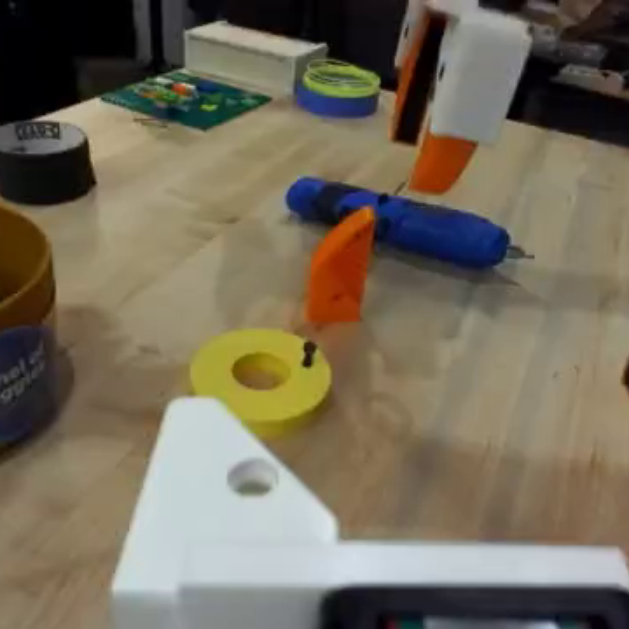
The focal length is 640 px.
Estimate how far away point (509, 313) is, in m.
0.513
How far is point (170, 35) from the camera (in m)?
2.714
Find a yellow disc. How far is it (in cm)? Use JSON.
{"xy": [252, 373], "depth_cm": 41.6}
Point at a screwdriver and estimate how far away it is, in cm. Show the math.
Pixel: (437, 233)
Edges: (289, 191), (530, 257)
Size in the image = √((530 − 289)² + (257 − 191)²) = 250 px
True size ≈ 23.3 cm
Depth = focal length × true size ÷ size in the image = 640 × 23.3 ÷ 250 = 59.6 cm
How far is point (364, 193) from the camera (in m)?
0.579
